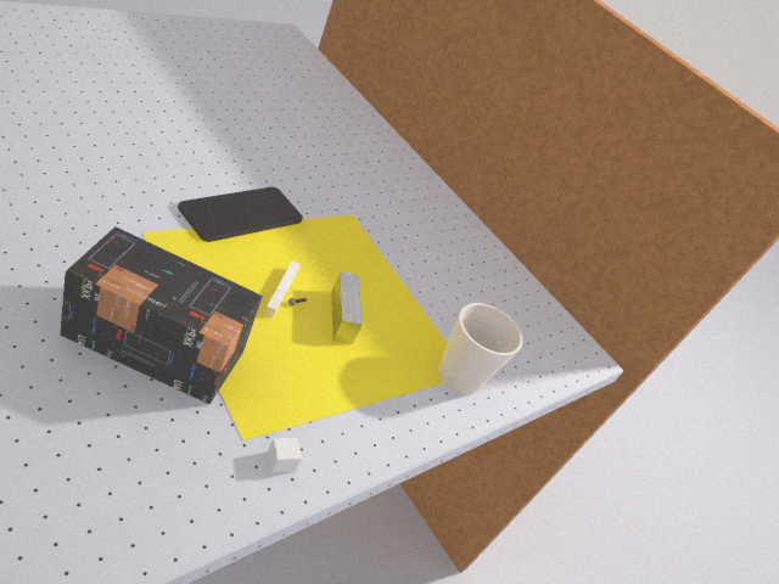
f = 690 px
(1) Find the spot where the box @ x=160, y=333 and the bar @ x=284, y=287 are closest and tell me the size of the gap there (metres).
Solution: 0.068 m
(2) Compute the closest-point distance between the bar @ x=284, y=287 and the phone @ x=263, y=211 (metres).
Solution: 0.075 m
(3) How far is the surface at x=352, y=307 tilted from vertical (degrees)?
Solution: 90°
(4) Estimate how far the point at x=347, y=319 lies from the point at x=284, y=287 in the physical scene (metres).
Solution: 0.095 m
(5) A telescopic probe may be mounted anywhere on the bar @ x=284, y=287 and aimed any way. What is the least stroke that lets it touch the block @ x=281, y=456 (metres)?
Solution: 0.183 m
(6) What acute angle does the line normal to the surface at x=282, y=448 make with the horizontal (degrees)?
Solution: 89°
